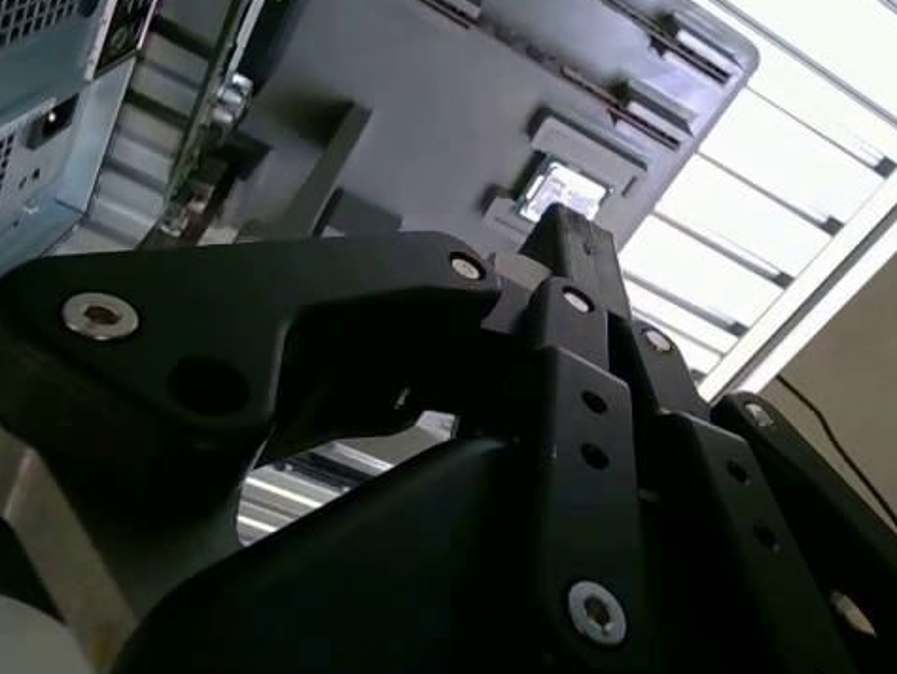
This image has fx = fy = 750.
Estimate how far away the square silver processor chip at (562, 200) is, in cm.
36.5
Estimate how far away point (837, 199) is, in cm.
38.6
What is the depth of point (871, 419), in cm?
153.8
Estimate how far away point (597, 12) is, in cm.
32.6
